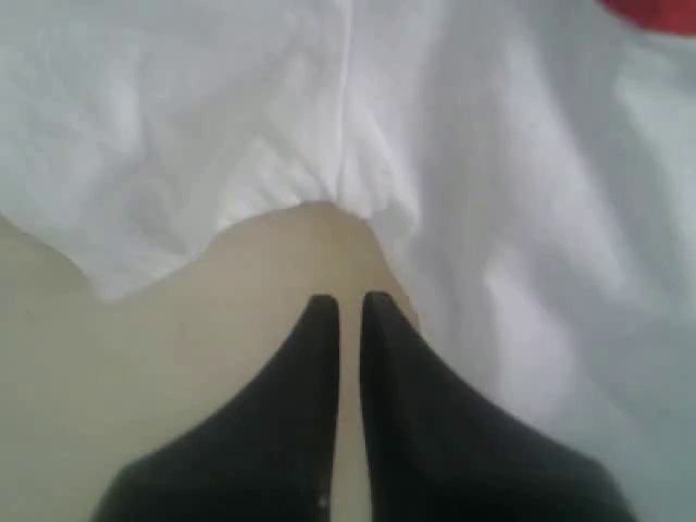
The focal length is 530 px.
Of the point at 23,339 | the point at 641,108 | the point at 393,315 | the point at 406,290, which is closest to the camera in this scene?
the point at 393,315

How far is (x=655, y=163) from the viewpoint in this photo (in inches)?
5.54

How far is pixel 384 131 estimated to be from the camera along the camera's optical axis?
0.150 m

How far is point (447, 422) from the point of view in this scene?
0.074 metres

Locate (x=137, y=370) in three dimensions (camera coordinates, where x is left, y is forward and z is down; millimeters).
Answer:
(78, 201, 50)

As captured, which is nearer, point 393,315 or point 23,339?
point 393,315

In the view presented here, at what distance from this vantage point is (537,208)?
148mm

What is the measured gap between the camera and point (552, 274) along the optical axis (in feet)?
0.516

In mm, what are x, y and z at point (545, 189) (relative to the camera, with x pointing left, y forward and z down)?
(-54, 146, -13)

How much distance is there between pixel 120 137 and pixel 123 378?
95mm

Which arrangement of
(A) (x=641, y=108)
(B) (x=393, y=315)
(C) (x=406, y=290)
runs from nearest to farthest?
(B) (x=393, y=315) → (A) (x=641, y=108) → (C) (x=406, y=290)

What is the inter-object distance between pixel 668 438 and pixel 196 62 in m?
0.185

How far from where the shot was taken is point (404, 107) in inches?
5.84

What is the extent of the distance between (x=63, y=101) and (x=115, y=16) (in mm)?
32

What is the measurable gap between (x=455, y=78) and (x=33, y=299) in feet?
0.540

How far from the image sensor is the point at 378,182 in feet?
0.503

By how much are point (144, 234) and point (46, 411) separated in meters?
0.102

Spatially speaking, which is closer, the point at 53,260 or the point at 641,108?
the point at 641,108

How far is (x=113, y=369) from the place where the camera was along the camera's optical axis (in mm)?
203

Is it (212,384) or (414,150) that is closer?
(414,150)

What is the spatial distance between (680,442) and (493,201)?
0.333 feet

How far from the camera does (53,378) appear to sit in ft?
0.690

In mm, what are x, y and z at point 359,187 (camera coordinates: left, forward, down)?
(-4, 154, -14)
